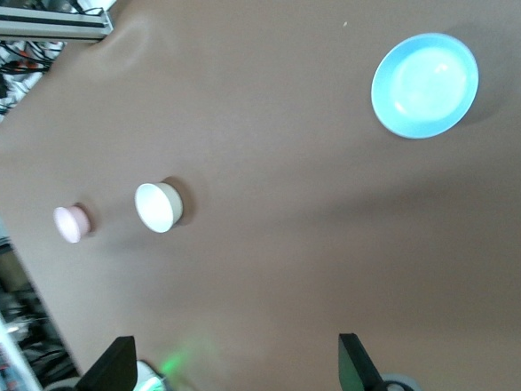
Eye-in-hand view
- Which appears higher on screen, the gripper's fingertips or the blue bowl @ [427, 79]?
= the blue bowl @ [427, 79]
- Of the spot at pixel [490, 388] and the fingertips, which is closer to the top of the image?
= the fingertips
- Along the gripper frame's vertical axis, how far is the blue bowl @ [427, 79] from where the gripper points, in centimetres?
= up by 20.1
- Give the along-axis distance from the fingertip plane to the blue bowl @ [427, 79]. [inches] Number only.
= 11.9
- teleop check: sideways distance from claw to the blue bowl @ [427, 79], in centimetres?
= right by 23.0
